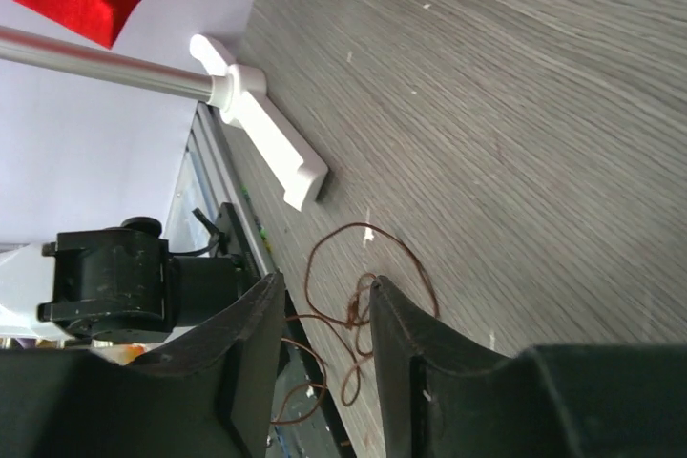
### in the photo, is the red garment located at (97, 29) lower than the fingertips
No.

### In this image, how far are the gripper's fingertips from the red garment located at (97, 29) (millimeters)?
194 millimeters.

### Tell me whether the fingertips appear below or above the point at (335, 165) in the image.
Below.

